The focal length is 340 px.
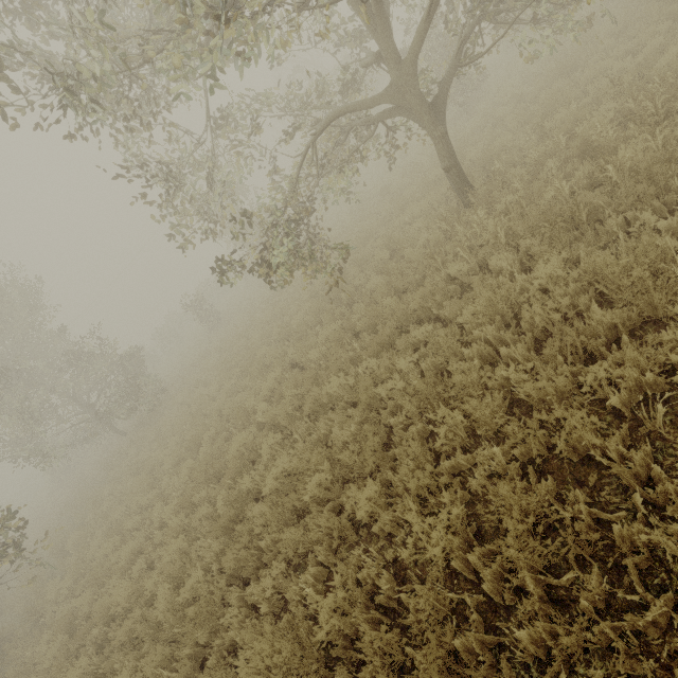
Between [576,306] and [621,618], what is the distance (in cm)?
346

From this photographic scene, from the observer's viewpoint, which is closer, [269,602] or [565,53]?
[269,602]

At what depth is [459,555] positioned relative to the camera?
344 centimetres

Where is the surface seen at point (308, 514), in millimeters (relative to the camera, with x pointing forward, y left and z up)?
(5738, 511, -2968)

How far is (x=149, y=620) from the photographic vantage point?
6211 mm

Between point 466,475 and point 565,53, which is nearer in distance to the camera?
point 466,475

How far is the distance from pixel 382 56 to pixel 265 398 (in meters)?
8.51

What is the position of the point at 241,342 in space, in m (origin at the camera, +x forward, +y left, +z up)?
(15.10, 4.37, -0.17)

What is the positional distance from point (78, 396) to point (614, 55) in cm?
2884

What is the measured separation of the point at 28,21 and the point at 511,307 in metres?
12.1

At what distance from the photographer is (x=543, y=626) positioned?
2645 millimetres

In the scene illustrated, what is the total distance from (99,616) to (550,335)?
1032 cm

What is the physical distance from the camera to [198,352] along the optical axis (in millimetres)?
21297

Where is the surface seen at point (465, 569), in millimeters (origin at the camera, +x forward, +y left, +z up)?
(3424, -1279, -2327)

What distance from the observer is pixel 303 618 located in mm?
4492

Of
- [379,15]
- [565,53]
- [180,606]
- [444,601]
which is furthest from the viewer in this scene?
[565,53]

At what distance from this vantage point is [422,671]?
3043 mm

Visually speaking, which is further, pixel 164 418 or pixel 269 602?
pixel 164 418

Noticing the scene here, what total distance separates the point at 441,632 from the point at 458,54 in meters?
9.85

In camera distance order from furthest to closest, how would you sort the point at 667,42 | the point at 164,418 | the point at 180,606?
the point at 164,418 → the point at 667,42 → the point at 180,606

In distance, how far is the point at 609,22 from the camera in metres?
8.95

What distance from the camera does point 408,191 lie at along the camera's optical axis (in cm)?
1234

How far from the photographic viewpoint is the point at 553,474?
357cm
